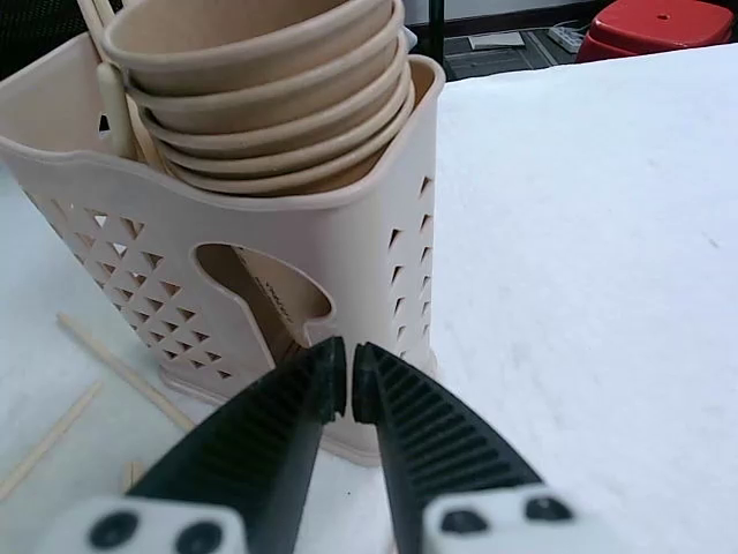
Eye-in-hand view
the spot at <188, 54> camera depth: 4.2 inches
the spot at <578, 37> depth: 75.0 inches
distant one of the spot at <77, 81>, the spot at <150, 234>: The spot at <77, 81>
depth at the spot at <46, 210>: 7.4 inches
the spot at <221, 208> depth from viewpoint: 5.4 inches
